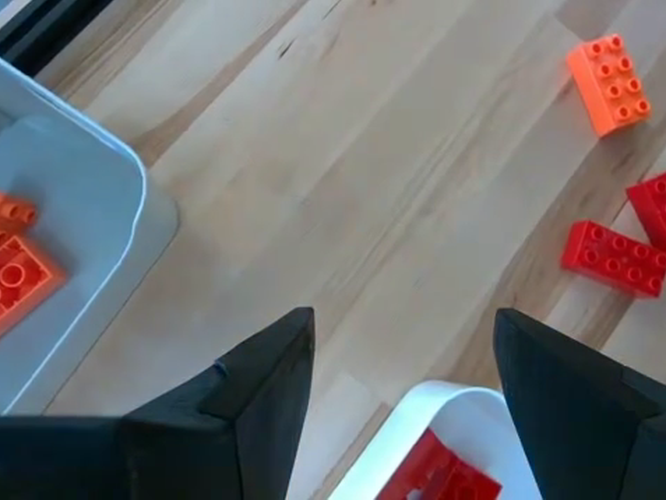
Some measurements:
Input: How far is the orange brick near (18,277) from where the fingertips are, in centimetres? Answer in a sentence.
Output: The orange brick near (18,277) sits 25.7 cm from the gripper's fingertips.
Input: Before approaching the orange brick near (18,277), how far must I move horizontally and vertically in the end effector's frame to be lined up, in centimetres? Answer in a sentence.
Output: It's 21.2 cm to the left and 4.5 cm down in the gripper's frame.
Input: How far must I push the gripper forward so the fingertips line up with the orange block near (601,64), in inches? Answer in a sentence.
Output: The axial distance from the jaws to the orange block near (601,64) is 9.5 in.
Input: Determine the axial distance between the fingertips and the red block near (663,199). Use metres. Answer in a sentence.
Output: In the pointing direction, the distance still to close between the jaws and the red block near (663,199) is 0.207 m.
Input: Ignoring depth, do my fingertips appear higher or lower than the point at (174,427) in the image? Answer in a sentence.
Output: The fingertips are higher in the image.
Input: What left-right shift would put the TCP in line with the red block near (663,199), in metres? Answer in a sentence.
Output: The side-to-side move that centers the gripper on the red block near (663,199) is 0.191 m to the right.
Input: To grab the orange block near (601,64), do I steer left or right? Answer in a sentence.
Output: To center on the orange block near (601,64), the arm must translate right.
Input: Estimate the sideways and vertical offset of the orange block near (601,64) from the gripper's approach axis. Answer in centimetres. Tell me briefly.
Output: Move 14.9 cm to the right and 7.2 cm up.
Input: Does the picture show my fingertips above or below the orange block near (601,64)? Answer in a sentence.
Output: In the picture, the fingertips are below the orange block near (601,64).
